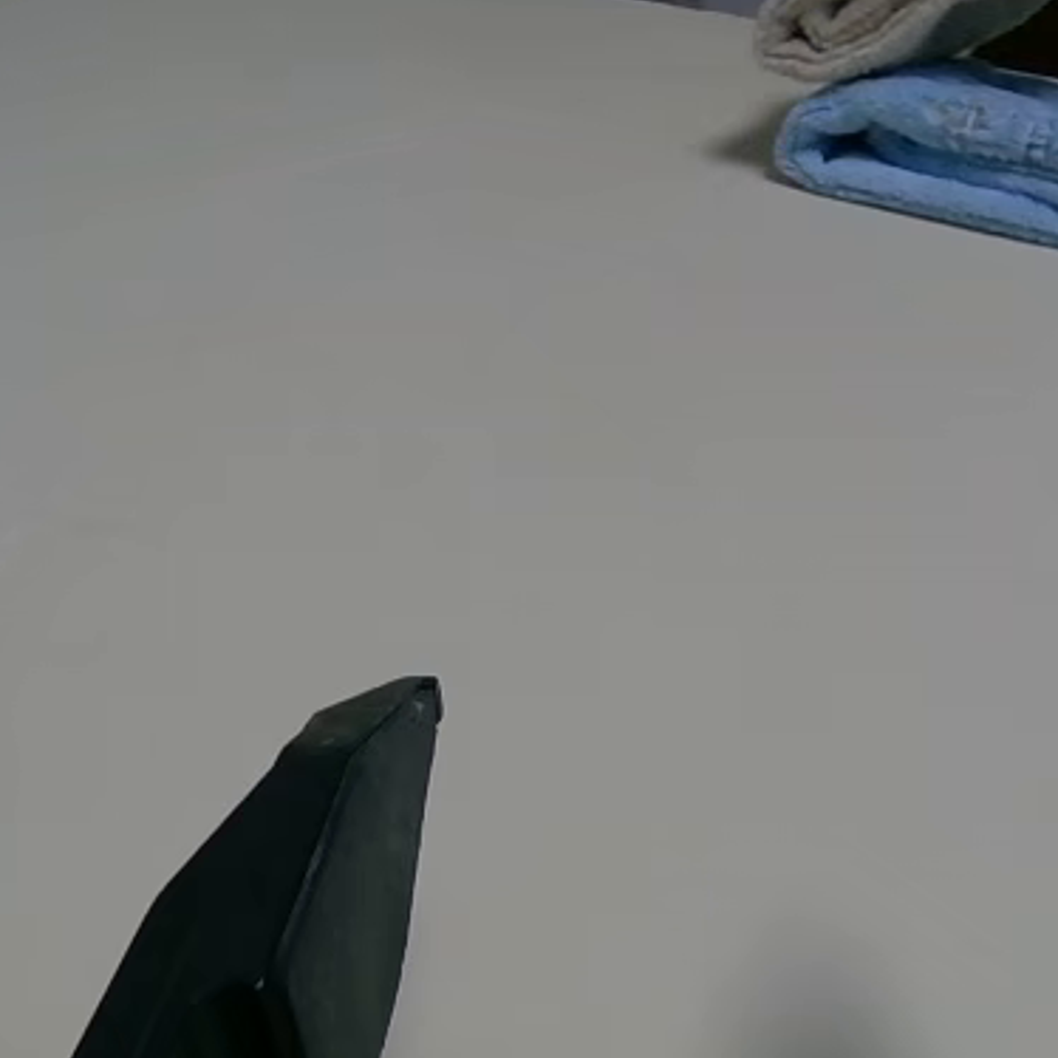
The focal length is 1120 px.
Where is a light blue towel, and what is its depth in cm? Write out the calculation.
Position in the image: (1025, 157)
Opposite edges: (969, 227), (1004, 73)
Apparent size = √((1004 − 969)² + (227 − 73)²) = 158 px
Actual size ≈ 6.8 cm
Depth = focal length × actual size ÷ apparent size = 1120 × 6.8 ÷ 158 = 48.2 cm
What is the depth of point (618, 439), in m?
0.353
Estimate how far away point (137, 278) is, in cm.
42.4
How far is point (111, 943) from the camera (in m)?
0.200
